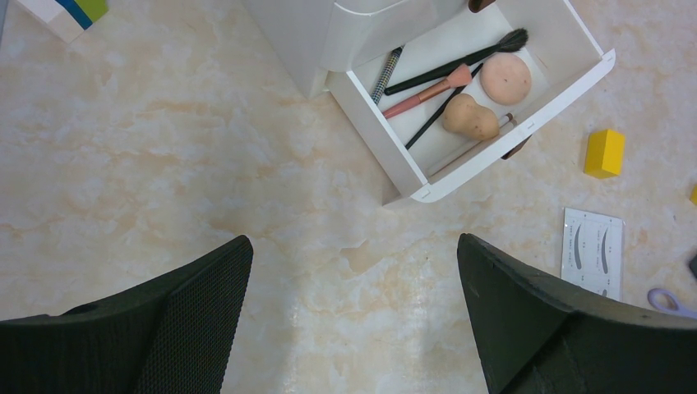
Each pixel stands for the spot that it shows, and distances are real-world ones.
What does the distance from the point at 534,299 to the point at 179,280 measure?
3.57 inches

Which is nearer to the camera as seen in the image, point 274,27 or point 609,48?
point 274,27

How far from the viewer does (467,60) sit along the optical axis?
0.377 meters

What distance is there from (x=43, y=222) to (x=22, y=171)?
1.85 inches

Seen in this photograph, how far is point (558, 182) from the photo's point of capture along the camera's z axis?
407 millimetres

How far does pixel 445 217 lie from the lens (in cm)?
37.1

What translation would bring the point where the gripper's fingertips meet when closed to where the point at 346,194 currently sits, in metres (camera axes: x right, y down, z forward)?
(-0.008, -0.021, 0.202)

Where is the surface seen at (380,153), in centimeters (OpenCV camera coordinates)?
(2.4, -4.1, 33.6)

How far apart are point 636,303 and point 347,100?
0.406m

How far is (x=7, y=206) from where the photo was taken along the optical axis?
0.288m

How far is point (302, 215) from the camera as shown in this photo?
0.339 m

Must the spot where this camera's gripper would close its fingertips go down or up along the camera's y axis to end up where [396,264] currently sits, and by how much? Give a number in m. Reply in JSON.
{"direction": "down", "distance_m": 0.048}

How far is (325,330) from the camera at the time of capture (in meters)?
0.331

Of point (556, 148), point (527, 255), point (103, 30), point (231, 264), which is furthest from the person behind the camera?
point (556, 148)

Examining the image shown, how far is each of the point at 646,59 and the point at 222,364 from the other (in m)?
0.598

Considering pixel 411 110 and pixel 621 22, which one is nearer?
pixel 411 110

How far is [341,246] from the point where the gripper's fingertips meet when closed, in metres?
0.197

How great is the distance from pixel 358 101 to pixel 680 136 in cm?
44.7

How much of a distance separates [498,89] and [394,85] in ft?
0.377

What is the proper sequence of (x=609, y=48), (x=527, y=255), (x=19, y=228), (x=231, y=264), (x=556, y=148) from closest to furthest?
(x=231, y=264) < (x=19, y=228) < (x=527, y=255) < (x=556, y=148) < (x=609, y=48)

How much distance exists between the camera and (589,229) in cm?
40.6

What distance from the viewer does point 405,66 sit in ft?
1.218

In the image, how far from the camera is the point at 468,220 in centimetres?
37.6

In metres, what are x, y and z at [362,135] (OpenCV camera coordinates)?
(0.008, -0.061, 0.348)

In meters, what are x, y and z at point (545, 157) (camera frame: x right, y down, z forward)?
(0.221, -0.046, 0.408)

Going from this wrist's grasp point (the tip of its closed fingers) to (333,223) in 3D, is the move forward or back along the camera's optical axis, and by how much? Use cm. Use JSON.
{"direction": "forward", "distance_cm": 19.6}

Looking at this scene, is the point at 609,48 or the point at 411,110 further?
the point at 609,48
